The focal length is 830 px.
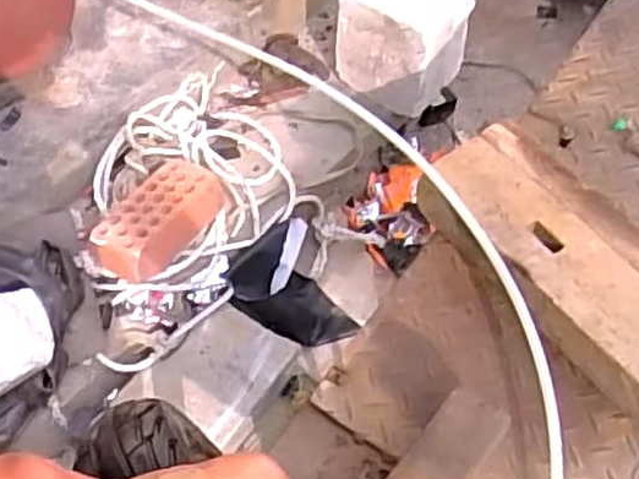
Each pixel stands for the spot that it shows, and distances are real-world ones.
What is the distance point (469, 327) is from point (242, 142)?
0.746 m

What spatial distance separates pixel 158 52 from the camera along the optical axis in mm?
1521

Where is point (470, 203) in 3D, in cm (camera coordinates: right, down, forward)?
(16.7, -3.9, 93.1)

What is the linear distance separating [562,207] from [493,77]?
43.02 inches

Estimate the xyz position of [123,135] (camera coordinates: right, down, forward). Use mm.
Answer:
(-346, -183, 1443)

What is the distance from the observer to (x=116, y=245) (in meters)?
1.329

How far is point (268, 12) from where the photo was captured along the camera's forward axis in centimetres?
162.1

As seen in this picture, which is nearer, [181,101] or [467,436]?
[467,436]

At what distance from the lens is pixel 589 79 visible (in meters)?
1.112

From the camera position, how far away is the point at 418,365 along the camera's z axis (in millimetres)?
902

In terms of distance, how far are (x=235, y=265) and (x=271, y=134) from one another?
29.4 centimetres

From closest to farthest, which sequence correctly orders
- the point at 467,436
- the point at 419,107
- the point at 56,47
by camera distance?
the point at 467,436, the point at 56,47, the point at 419,107

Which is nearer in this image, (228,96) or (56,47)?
(56,47)

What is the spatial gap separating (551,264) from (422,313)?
148mm

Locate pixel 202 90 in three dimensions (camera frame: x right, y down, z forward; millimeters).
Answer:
(-219, -280, 1544)

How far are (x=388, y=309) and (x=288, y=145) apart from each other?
2.250 feet

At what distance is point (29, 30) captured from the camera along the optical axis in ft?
4.428

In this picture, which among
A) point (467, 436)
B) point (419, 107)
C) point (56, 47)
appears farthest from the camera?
point (419, 107)

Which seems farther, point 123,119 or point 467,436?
point 123,119

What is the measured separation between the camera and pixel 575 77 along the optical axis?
1114mm

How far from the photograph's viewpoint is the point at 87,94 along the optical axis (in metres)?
1.474

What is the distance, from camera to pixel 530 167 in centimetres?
94.9

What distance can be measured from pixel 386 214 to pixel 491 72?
51.4 centimetres
